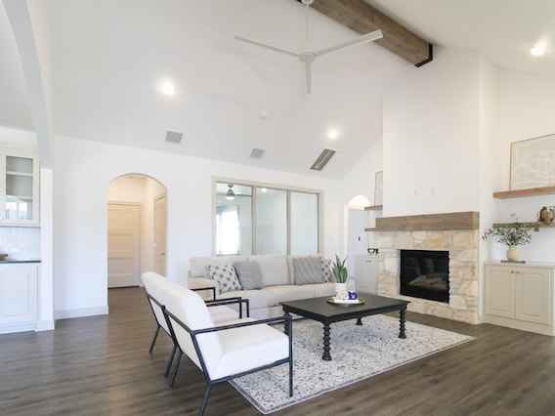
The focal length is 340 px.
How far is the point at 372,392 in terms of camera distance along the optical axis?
2743 mm

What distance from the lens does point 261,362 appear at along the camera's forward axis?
2.51 m

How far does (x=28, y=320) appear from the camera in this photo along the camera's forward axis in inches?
179

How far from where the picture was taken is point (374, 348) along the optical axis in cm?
377

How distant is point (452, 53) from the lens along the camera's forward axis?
538 centimetres

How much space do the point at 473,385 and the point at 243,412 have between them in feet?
6.43

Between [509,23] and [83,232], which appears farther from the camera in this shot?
[83,232]

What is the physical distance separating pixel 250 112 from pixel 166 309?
4102mm

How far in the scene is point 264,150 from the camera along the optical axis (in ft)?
22.8

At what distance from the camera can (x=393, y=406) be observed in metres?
2.51

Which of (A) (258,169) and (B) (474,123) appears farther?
(A) (258,169)

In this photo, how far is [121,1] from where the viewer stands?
12.6 feet

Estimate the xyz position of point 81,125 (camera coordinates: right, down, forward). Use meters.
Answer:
(-3.01, -1.27, 5.25)

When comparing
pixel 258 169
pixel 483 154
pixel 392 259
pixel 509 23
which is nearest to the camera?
pixel 509 23

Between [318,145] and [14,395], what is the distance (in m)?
6.17

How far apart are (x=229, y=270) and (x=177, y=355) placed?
1.61 m

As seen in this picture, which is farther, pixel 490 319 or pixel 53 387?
pixel 490 319

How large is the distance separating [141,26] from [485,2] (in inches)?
150

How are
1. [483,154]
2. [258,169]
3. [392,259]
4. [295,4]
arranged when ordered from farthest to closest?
[258,169], [392,259], [483,154], [295,4]

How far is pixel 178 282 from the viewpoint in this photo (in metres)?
6.15

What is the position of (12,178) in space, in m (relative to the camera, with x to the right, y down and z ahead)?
(-3.69, -0.42, 4.76)

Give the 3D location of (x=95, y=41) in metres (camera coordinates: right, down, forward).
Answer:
(-2.24, -2.05, 4.19)

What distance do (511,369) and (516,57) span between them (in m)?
3.90
